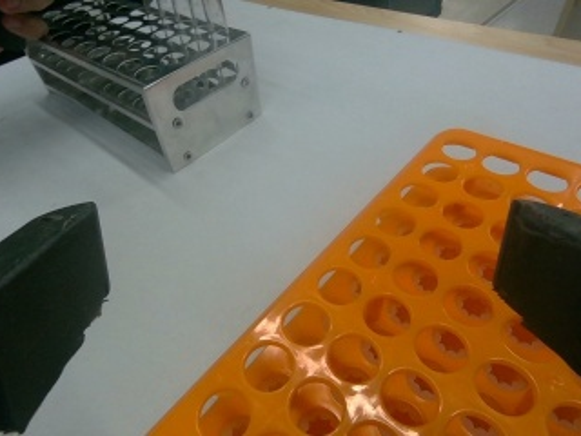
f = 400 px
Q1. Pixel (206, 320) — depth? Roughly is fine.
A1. 22 cm.

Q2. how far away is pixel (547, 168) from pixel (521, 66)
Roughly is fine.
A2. 22 cm.

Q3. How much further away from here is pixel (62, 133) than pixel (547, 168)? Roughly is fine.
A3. 16 cm.

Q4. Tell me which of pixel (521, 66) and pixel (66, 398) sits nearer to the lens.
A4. Pixel (66, 398).

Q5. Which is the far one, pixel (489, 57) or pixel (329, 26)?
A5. Pixel (329, 26).

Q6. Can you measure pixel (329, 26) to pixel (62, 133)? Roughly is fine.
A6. 32 cm.

